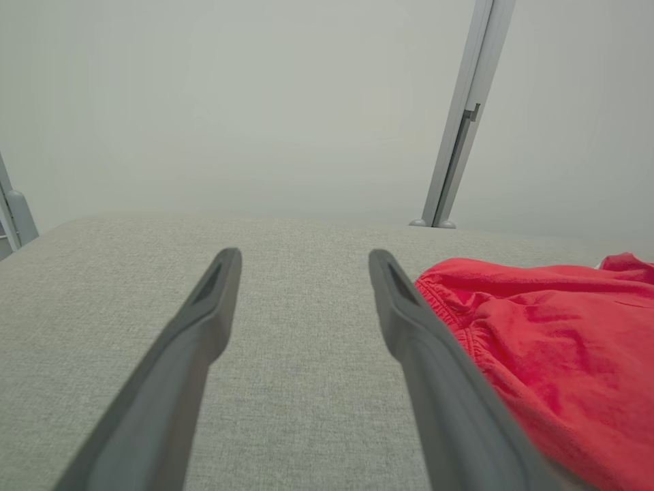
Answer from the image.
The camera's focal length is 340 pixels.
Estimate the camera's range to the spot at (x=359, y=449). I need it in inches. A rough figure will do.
8 in

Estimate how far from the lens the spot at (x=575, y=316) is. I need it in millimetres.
237 mm

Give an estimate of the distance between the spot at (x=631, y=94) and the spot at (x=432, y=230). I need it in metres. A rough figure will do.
0.55 m

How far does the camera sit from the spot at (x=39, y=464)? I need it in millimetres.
176 mm

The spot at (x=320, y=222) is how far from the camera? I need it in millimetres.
459 mm

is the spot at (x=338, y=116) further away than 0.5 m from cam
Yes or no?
Yes

